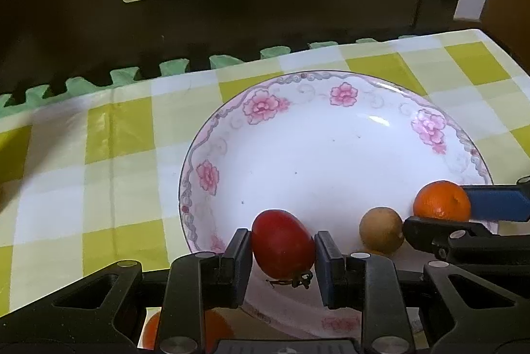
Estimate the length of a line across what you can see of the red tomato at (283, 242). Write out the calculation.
Actual span ≈ 3.2 cm
Edge pixels: (283, 210), (283, 284)
Apparent span = 284 − 210 = 74 px
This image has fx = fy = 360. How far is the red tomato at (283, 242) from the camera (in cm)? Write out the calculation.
Distance = focal length × actual span ÷ apparent span = 360 × 3.2 ÷ 74 = 15.6 cm
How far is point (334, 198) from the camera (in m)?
0.219
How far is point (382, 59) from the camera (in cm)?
31.4
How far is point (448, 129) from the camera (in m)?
0.226
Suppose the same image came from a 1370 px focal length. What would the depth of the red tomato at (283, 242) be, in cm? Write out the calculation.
Distance = focal length × actual span ÷ apparent span = 1370 × 3.2 ÷ 74 = 59.2 cm
